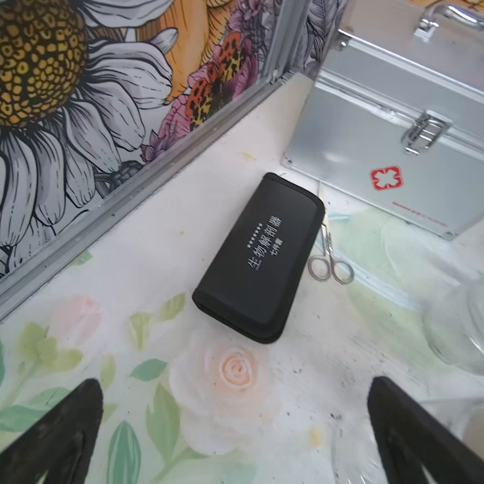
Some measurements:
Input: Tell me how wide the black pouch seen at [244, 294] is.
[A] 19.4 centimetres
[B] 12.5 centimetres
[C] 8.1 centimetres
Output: C
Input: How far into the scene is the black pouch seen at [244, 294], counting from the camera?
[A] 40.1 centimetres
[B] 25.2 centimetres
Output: B
